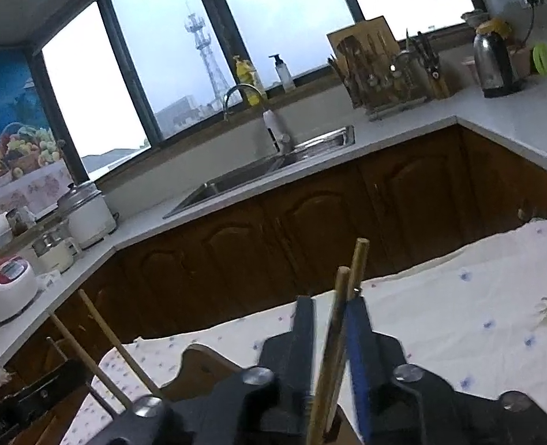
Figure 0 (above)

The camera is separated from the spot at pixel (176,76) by 2.0 m.
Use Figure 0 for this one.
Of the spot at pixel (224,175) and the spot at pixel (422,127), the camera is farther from the spot at pixel (224,175).
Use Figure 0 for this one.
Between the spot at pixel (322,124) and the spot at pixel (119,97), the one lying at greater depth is the spot at pixel (119,97).
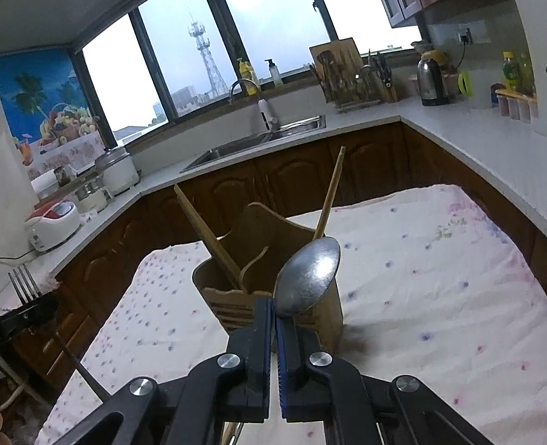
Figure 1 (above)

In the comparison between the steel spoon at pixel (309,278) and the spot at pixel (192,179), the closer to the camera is the steel spoon at pixel (309,278).
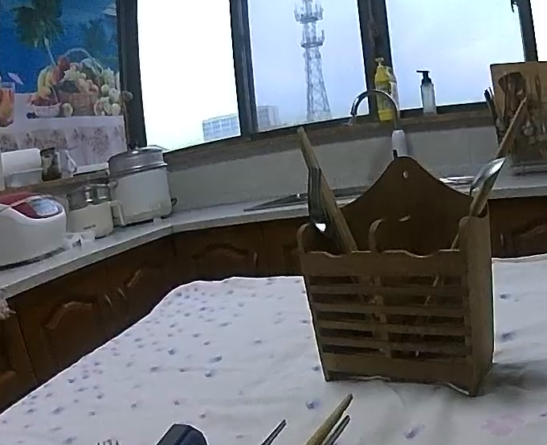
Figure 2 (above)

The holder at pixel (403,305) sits 0.4 m from the camera.
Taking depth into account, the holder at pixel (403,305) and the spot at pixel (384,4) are 2.2 m apart.
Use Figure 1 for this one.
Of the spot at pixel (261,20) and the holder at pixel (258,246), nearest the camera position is the holder at pixel (258,246).
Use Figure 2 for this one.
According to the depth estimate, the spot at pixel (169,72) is 2.6 m from the camera.
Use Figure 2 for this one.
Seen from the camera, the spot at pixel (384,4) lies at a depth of 2.2 m.
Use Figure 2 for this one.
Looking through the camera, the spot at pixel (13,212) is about 1.4 m away.
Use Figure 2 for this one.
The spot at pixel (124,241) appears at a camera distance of 1.6 m.
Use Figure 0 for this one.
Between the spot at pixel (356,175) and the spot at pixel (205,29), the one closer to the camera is the spot at pixel (356,175).
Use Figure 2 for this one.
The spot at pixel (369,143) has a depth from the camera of 2.1 m.
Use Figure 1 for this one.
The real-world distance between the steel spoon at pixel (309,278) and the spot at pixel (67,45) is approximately 2.9 m.
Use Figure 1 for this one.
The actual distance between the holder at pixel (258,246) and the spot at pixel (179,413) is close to 0.3 m.
